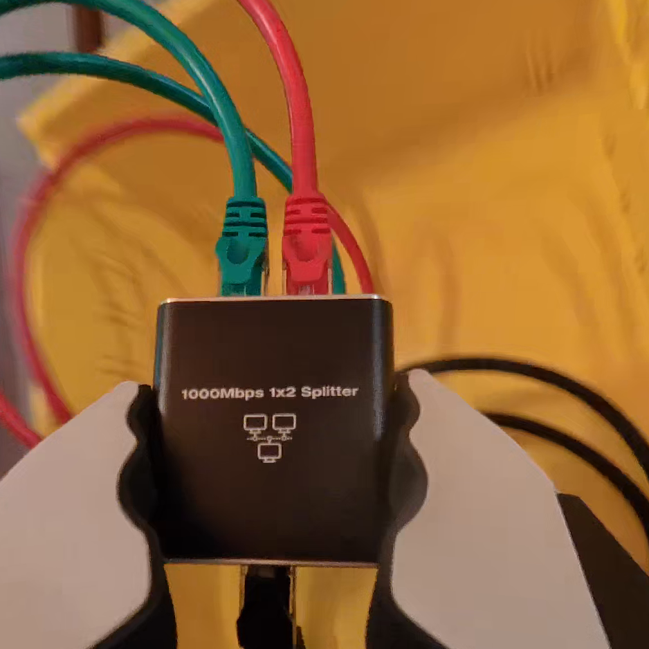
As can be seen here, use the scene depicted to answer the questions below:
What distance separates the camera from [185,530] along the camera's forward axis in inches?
4.21

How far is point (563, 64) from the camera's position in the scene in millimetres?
240

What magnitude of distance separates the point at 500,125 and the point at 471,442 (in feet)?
0.607

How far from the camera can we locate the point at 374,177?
0.895 feet

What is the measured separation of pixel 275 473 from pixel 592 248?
0.167 metres

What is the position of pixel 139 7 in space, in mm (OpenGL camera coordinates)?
(-46, 74, -148)

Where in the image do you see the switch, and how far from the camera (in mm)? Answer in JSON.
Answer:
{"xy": [273, 431], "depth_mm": 113}

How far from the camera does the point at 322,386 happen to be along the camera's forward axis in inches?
4.57

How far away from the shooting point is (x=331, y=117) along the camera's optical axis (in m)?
0.248

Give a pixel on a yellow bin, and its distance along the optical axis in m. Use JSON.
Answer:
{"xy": [514, 122], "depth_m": 0.251}

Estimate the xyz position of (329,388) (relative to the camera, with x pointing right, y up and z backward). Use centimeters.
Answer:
(0.1, -1.5, -11.6)

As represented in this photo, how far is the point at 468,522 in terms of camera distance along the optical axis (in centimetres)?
8.4

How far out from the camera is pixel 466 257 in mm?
244

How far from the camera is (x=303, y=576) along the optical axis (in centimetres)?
23.2
